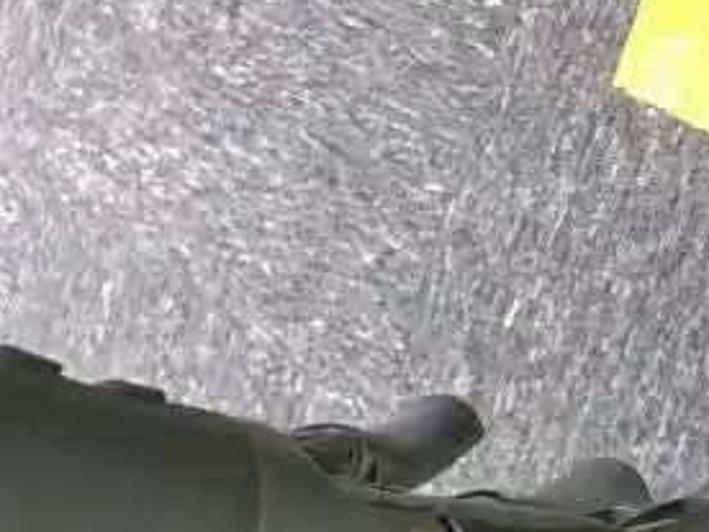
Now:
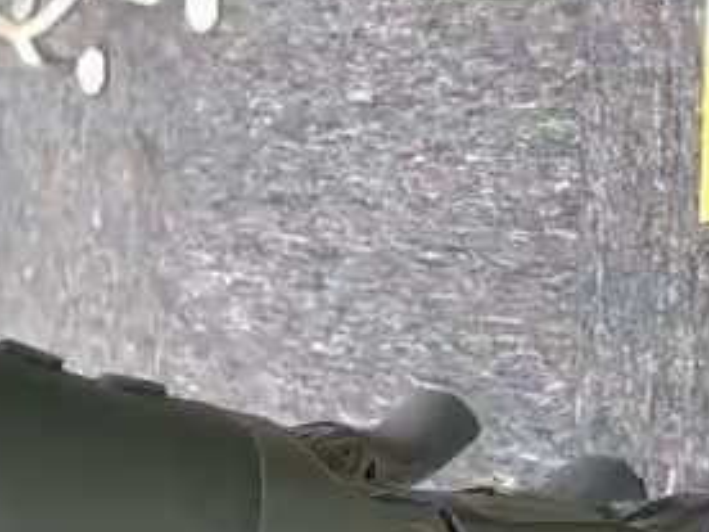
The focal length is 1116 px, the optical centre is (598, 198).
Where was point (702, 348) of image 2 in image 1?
[577, 201]
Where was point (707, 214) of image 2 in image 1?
[620, 80]
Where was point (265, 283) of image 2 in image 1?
out of view
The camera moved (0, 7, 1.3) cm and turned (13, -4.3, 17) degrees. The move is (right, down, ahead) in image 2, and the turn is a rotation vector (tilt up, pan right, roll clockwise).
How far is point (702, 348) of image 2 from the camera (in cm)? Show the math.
Match in image 1: (577, 201)
Lens distortion: small
Corrected for the turn = (577, 201) rotated by (-13, 4.3, -17) degrees = (701, 449)
Shift in y = 449 - 348 = 101 px
Pixels from centre = 449 - 198 = 251 px
Depth = (focal length × move down - pixels from centre × move ahead) / shift = (1116 × 7 - 251 × 1.3) / 101 = (7812 - 326.3) / 101 = 7485.7 / 101 = 74.1 cm
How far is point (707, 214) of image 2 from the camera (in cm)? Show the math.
Match in image 1: (620, 80)
Lens distortion: small
Corrected for the turn = (620, 80) rotated by (-13, 4.3, -17) degrees = (705, 317)
Shift in y = 317 - 214 = 103 px
Pixels from centre = 317 - 198 = 119 px
Depth = (focal length × move down - pixels from centre × move ahead) / shift = (1116 × 7 - 119 × 1.3) / 103 = (7812 - 154.7) / 103 = 7657.3 / 103 = 74.3 cm
